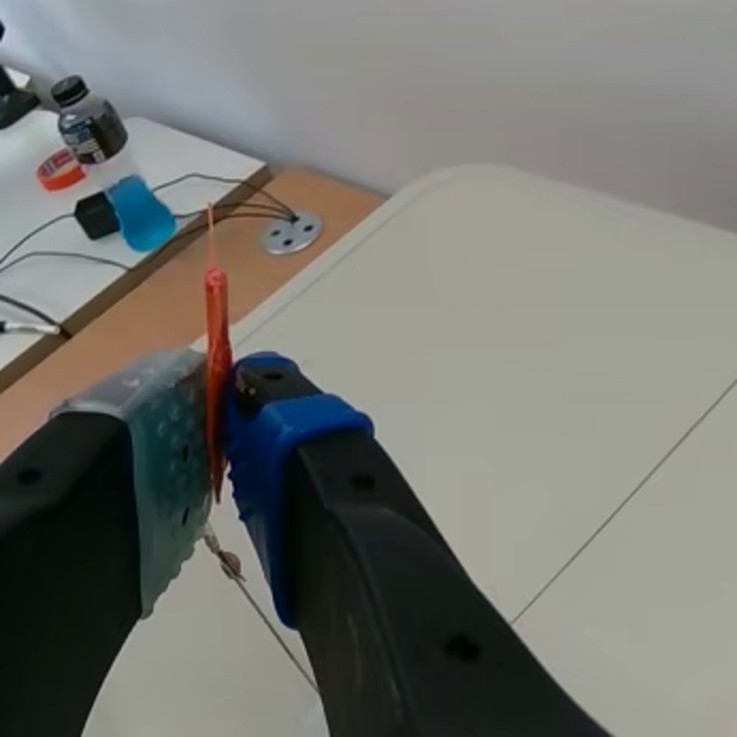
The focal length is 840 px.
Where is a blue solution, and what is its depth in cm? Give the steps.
Pixel: (145, 220)
Endpoints: (113, 185), (162, 244)
Apparent span = √((162 - 113)² + (244 - 185)²) = 77 px
True span ≈ 9.3 cm
Distance = focal length · true span / apparent span = 840 · 9.3 / 77 = 101.5 cm
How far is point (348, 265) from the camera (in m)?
0.543
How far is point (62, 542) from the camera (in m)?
0.086
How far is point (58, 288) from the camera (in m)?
1.056
